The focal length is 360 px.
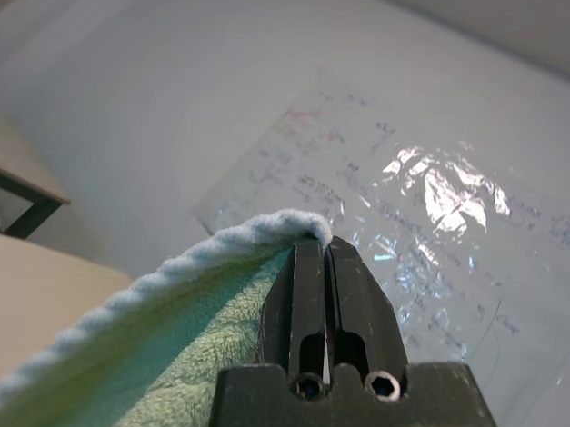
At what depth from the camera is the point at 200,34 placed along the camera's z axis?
1938 millimetres

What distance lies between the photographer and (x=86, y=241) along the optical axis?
163.9 centimetres

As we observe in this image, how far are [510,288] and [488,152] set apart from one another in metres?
0.517

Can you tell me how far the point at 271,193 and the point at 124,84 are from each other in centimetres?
110.5

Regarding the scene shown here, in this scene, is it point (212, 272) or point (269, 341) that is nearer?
point (269, 341)

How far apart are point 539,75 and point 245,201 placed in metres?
1.293

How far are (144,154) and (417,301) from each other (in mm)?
1368

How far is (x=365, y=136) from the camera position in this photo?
1.490 metres

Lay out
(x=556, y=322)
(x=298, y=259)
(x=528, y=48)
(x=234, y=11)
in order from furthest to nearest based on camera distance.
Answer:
(x=234, y=11)
(x=528, y=48)
(x=556, y=322)
(x=298, y=259)

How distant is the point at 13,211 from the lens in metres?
1.941

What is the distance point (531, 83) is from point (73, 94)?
2241mm

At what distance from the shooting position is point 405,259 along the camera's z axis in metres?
1.264

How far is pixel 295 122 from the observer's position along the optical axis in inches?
62.75

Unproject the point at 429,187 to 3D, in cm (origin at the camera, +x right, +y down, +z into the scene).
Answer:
(54.6, -9.6, 135.0)

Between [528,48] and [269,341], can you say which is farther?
[528,48]

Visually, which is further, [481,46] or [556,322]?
[481,46]

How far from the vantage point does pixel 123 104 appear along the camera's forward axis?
1.868m

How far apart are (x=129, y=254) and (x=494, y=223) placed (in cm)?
144.9

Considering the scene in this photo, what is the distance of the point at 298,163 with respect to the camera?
1.506 m

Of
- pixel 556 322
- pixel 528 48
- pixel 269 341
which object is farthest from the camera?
pixel 528 48

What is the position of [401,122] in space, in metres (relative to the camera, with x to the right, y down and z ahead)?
(0.482, -0.376, 1.483)

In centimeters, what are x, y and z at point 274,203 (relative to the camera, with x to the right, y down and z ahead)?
(-4.3, -4.0, 146.2)

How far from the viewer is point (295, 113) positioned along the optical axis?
1.611m
